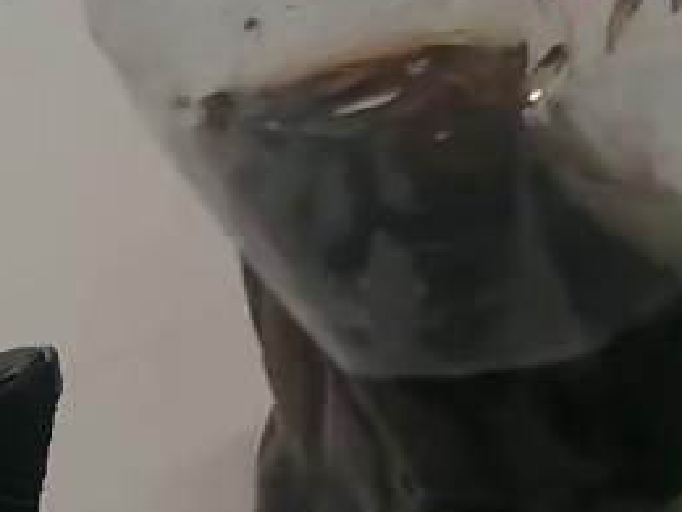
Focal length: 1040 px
[request] Along the viewing direction, how far away is the point at 418,510? In cm, please. Roughly is fine.
[reply] 10 centimeters
[request] Quick one: depth of the point at 491,508? In cm, please. Roughly is fine.
[reply] 10 centimeters
[request] The point at 465,460 — depth? In cm, please. Roughly is fine.
[reply] 9 centimeters
[request] From where this photo was taken, how far away is the point at 478,476? In cm, please. Roughly is fine.
[reply] 9 centimeters
[request] The point at 596,426 closer than 5 centimeters to the lens? Yes or no?
[reply] no
[request] For this image, determine the depth of the point at 620,439. In cm, please. Roughly is fine.
[reply] 9 centimeters
